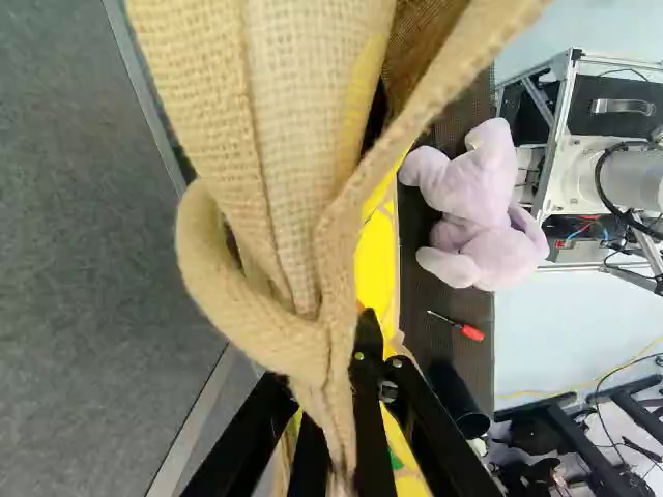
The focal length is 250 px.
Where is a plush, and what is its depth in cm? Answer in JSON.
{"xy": [489, 243], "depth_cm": 41.4}
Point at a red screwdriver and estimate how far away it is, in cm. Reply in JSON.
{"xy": [470, 331], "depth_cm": 65.0}
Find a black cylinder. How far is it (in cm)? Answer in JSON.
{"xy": [448, 385], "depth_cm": 61.8}
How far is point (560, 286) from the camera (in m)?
1.39
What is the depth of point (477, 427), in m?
0.56
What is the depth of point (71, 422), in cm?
23.5
